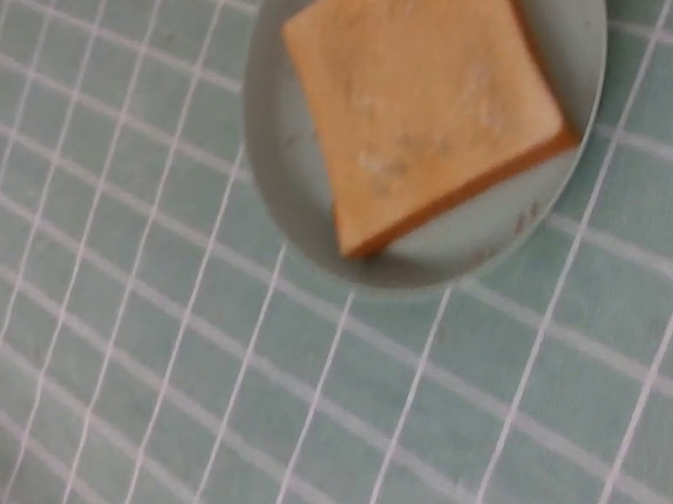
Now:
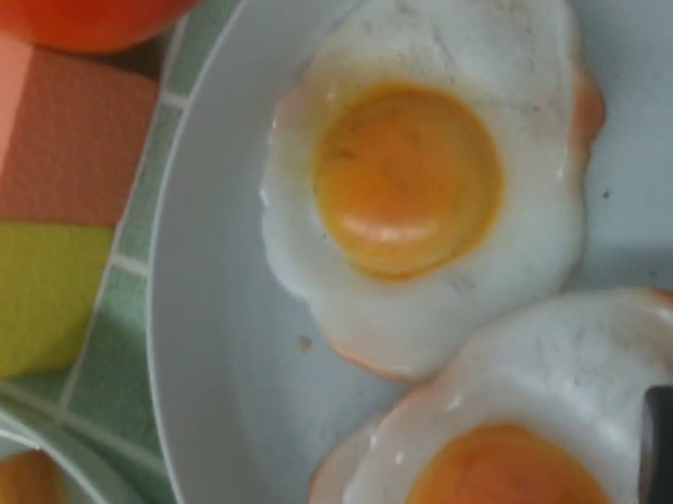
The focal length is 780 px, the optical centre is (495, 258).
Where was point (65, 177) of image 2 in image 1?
out of view
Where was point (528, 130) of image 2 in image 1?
out of view
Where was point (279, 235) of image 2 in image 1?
out of view
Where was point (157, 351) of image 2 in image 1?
out of view
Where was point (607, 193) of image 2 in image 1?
out of view
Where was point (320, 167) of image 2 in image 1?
out of view
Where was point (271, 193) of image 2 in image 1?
out of view
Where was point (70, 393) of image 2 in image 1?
out of view
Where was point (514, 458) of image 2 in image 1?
out of view
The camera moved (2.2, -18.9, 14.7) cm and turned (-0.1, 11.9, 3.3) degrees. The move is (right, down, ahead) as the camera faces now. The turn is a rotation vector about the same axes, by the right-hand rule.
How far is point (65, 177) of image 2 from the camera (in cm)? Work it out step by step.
In image 1: out of view, so can't triangulate
Estimated depth ≈ 16.9 cm
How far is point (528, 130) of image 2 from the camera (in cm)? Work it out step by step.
In image 1: out of view, so can't triangulate
Estimated depth ≈ 15.6 cm
